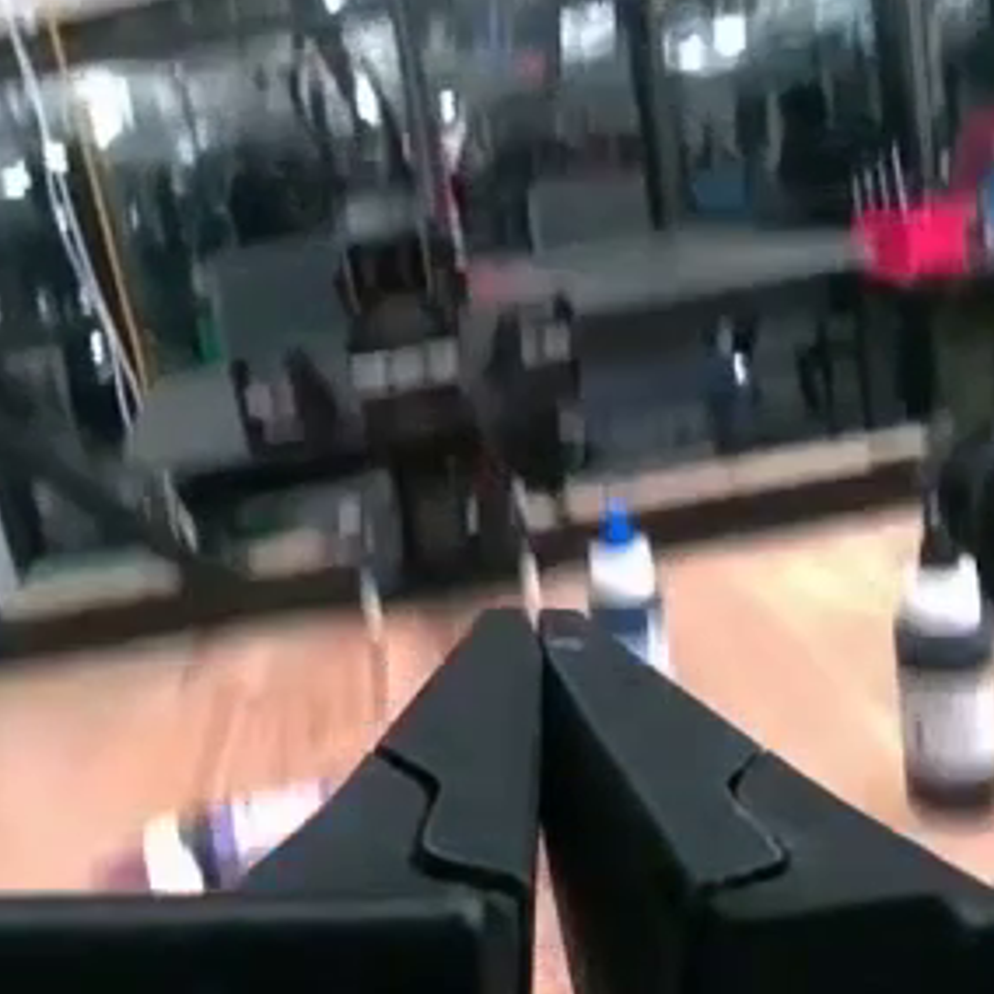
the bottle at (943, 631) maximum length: 0.120 meters
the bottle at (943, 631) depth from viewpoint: 0.418 meters
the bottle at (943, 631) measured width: 0.033 meters
